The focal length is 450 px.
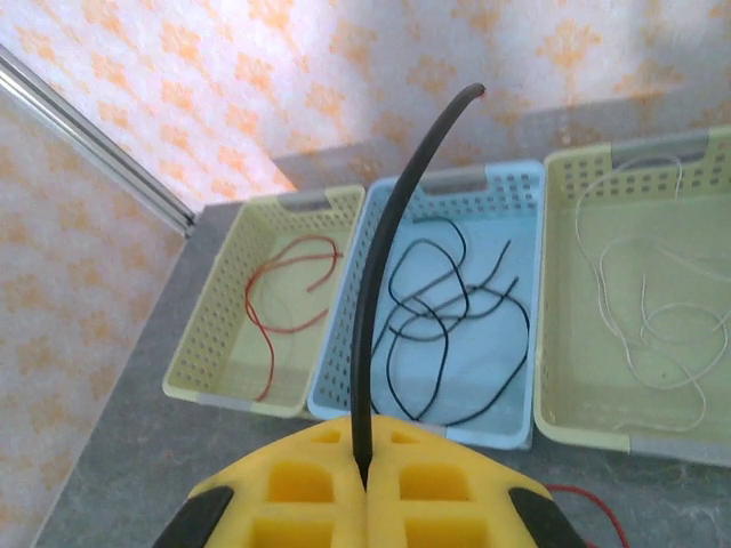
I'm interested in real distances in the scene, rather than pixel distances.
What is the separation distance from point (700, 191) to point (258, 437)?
1.837ft

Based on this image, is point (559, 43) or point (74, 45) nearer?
point (559, 43)

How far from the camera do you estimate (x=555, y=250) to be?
18.35 inches

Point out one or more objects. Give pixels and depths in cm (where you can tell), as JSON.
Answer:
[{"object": "blue basket", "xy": [337, 365], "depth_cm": 47.9}, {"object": "black cable", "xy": [383, 263]}]

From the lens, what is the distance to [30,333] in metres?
0.663

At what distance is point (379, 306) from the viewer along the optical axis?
55.5 cm

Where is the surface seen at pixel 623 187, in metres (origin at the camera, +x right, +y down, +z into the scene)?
(0.272, -0.089, 0.476)

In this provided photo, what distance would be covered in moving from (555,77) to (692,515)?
16.37 inches

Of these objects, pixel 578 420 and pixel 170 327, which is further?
pixel 170 327

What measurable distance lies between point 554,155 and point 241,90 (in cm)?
40.1

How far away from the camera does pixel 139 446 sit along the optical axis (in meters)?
0.608

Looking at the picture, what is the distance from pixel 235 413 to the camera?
56.9 centimetres

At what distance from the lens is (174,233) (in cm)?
88.8

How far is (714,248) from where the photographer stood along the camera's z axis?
43.0 centimetres

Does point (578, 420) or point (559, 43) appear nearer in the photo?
point (578, 420)

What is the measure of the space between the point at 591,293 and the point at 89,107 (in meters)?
0.756

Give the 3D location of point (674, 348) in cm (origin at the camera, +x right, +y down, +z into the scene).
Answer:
(27.5, 7.1, 39.9)

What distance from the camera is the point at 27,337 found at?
2.163 ft
